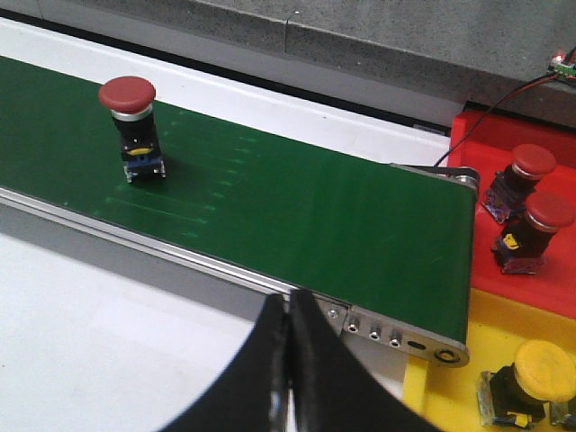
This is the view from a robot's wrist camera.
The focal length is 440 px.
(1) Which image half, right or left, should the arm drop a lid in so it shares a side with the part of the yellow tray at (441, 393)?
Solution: right
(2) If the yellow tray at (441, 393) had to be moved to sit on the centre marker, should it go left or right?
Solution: left
